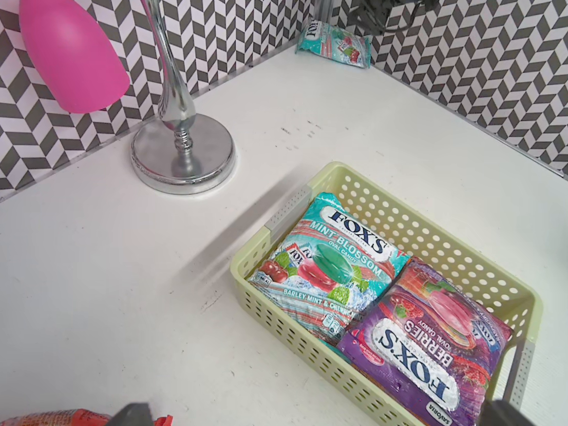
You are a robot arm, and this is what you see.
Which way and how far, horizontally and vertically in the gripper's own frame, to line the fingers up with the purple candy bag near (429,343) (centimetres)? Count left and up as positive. (-13.1, -17.4)
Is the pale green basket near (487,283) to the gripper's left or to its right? right
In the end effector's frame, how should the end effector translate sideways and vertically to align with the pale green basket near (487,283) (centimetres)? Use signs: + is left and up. (-22.9, -17.1)
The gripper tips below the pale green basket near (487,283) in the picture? yes
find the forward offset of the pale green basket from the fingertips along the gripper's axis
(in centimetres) 27.4
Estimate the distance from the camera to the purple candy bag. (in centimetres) 34.3
